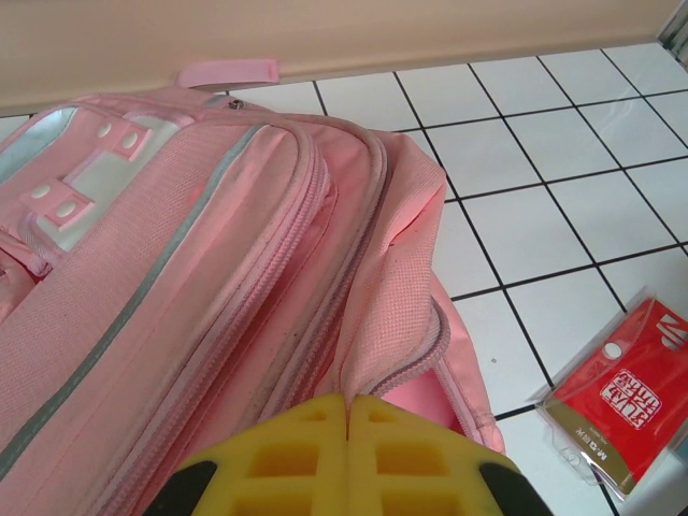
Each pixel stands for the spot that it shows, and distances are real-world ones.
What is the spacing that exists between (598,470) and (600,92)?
445mm

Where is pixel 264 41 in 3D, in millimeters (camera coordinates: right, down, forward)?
(-86, -245, 473)

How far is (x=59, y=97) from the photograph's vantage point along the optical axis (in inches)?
17.71

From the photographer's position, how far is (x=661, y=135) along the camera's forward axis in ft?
1.621

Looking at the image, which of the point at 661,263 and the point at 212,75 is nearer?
the point at 661,263

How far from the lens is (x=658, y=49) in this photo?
581 mm

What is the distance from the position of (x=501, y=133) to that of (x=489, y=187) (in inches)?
3.28

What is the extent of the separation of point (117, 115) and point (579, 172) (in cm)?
44.7

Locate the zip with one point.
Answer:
(414,359)

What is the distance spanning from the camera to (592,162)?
46.3 centimetres

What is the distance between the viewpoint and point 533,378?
33.8 cm

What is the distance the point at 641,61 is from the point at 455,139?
12.71 inches

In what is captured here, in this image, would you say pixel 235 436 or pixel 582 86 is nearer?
pixel 235 436

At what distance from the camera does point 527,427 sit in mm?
319

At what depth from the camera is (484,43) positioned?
0.551 metres

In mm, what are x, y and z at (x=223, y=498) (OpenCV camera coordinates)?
(-16, 32, 57)

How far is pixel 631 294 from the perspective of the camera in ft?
1.259

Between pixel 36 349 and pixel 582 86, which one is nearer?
pixel 36 349
